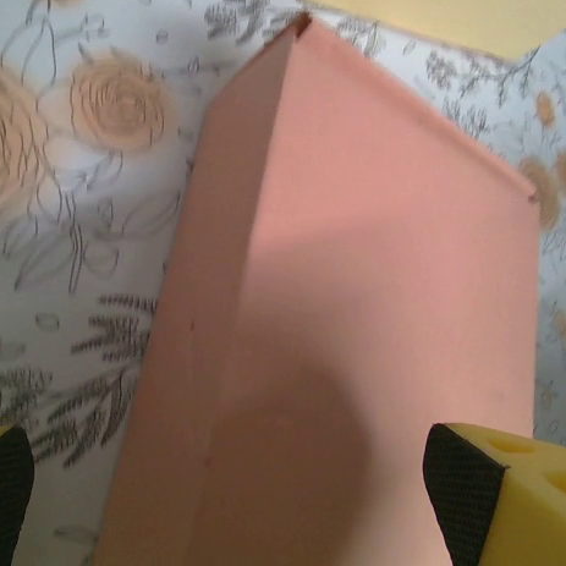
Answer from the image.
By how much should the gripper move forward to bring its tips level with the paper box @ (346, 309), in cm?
1.9
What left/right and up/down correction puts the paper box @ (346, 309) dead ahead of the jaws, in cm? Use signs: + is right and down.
2.5, -2.0
